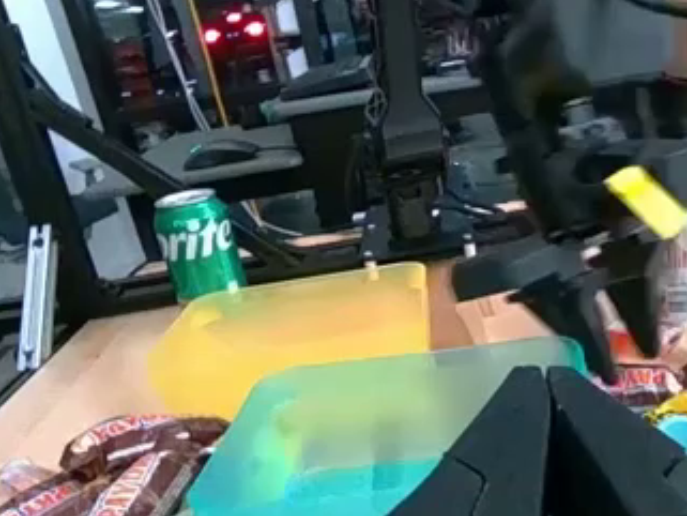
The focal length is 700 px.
the spot at (13, 219) behind the spot at (379, 118) (depth) ... 263.8 cm
nearer item, the spot at (31, 296) vs the spot at (542, 118) ... The spot at (542, 118)
distant one of the spot at (324, 262), the spot at (382, 465) ... The spot at (324, 262)
the spot at (185, 144) depth value ... 154.9 cm
line length the spot at (324, 262) to the spot at (185, 144) ... 87.7 cm
3D dist the spot at (31, 296) to the spot at (542, 118) ... 56.1 cm
the spot at (13, 219) → the spot at (379, 118) length ... 300.1 cm
